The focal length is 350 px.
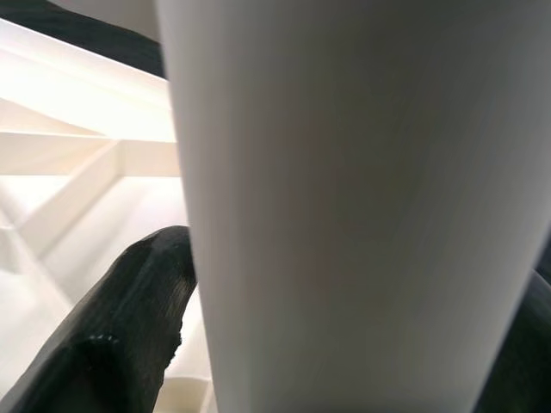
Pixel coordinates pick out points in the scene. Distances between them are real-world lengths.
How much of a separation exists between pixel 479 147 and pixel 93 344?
65 millimetres

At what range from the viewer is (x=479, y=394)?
64 mm

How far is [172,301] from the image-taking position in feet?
0.23

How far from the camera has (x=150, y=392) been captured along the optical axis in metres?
0.06

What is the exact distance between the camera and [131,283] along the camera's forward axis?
6.4cm

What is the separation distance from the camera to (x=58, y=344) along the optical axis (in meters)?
0.06

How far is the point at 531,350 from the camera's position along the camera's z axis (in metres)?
0.06

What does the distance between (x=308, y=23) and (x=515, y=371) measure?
67 millimetres

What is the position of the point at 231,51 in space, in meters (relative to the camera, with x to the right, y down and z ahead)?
(-0.006, -0.020, 0.047)

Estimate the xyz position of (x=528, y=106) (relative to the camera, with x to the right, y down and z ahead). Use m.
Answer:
(0.032, -0.012, 0.044)

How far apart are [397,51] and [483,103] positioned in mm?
13

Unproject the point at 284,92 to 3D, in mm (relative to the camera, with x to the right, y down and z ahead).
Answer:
(1, -14, 45)

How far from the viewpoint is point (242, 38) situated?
46 millimetres

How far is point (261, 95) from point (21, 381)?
60mm

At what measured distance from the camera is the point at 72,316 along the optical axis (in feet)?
0.20

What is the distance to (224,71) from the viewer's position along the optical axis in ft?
0.16
